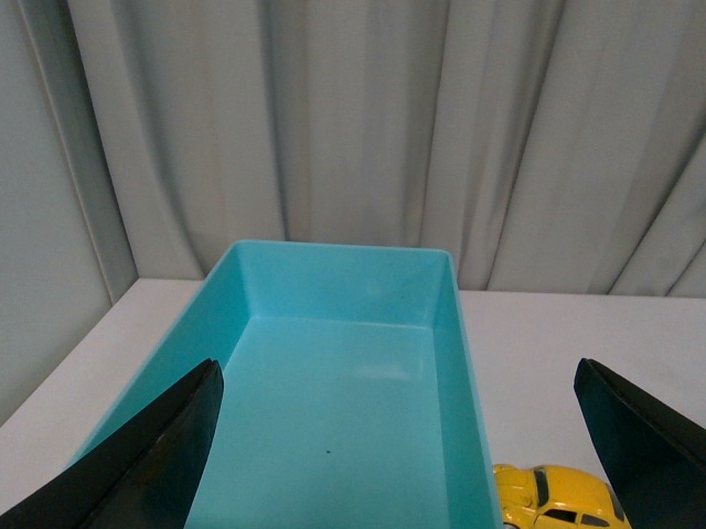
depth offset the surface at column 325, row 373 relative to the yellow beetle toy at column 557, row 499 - 155 mm
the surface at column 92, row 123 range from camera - 478 mm
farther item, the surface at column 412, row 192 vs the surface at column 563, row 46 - the surface at column 412, row 192
